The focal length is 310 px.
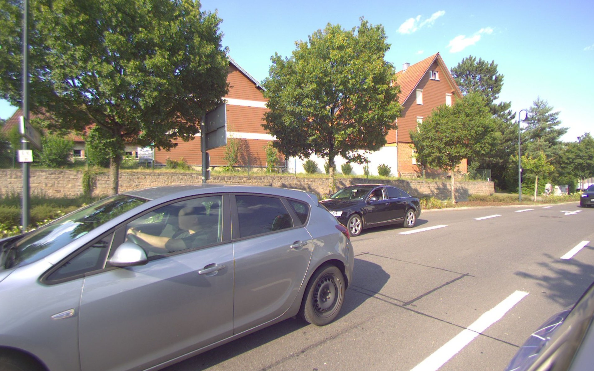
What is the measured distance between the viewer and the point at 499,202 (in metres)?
20.9

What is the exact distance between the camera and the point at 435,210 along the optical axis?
16.5m

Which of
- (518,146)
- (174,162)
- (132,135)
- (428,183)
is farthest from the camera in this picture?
(518,146)

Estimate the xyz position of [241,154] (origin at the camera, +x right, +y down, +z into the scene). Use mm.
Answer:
(-4427, -2381, 24486)

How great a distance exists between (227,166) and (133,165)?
6461 millimetres

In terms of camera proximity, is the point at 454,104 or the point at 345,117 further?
the point at 454,104

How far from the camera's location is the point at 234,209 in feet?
8.93

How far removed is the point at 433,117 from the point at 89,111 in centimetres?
1877

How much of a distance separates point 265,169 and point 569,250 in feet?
65.4

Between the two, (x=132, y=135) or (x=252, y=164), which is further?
(x=252, y=164)

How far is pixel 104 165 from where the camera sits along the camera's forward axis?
1896 centimetres

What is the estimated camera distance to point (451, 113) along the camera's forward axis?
2021 cm

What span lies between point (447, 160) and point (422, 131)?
10.3 ft

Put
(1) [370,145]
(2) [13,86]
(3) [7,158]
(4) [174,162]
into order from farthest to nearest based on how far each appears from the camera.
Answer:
(4) [174,162] → (3) [7,158] → (1) [370,145] → (2) [13,86]

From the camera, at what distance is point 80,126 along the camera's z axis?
37.3ft

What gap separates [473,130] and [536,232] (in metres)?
11.0

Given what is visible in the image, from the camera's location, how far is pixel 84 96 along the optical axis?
31.4 feet

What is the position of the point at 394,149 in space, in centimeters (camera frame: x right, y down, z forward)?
(956, -343, 3060)

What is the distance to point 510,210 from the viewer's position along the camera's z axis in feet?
56.2

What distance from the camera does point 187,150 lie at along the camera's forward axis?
2279 cm

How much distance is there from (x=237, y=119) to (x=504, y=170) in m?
41.8

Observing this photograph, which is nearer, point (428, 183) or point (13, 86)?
point (13, 86)

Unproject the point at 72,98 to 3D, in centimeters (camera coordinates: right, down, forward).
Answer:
(-691, -259, 940)
